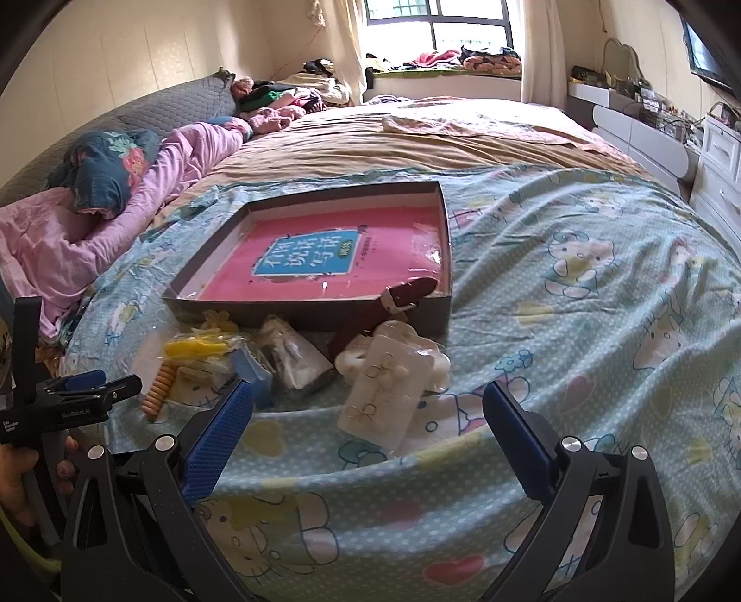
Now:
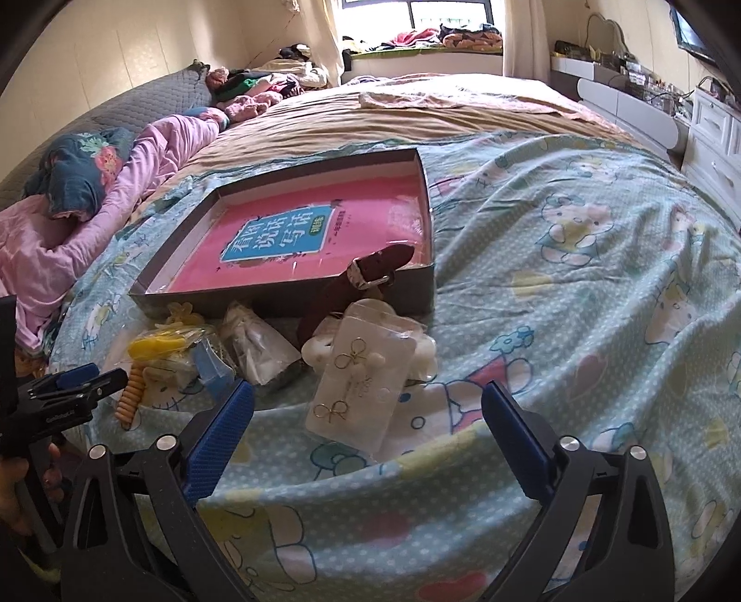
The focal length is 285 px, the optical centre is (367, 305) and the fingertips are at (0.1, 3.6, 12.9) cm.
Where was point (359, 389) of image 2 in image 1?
[385, 395]
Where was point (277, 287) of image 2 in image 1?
[310, 304]
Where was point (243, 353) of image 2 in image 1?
[281, 361]
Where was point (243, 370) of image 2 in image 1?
[280, 375]
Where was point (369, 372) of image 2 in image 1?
[394, 381]
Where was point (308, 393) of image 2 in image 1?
[337, 398]
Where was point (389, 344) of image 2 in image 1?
[412, 360]
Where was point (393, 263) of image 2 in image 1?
[420, 293]
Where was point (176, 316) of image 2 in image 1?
[212, 323]
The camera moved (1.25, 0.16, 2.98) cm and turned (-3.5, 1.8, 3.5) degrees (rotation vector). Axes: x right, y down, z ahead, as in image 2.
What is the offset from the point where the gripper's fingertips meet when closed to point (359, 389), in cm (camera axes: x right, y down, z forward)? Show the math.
Match in image 1: (385, 395)
Lens distortion: small
Without the rotation = (385, 395) rotated by (3.5, -1.8, -3.5) degrees = (381, 375)
Disparity in x = 381 − 359 = 22 px
Pixels from centre = 381 − 367 = 14 px
Depth = (focal length × move right − pixels from centre × move ahead) ÷ disparity = (285 × 1.25 − 14 × 2.98) ÷ 22 = (356.25 − 41.72) ÷ 22 = 314.53 ÷ 22 = 14.3 cm
Right of the camera ≈ -0.4 cm
Down from the camera ≈ 4.4 cm
Offset = (right, down, depth) − fingertips = (-0.4, 4.4, 14.3) − (0.1, 3.6, 12.9) = (-0.5, 0.8, 1.4) cm
If I closed now, would that point be between the fingertips? maybe
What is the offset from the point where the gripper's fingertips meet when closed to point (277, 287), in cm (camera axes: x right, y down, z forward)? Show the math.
Match in image 1: (310, 304)
Lens distortion: too large to triangulate
Depth ≈ 18.3 cm
Right of the camera ≈ -6.0 cm
Down from the camera ≈ -1.2 cm
Offset = (right, down, depth) − fingertips = (-6.0, -1.2, 18.3) − (0.1, 3.6, 12.9) = (-6.1, -4.8, 5.4) cm
If I closed now, would that point be between the fingertips? no
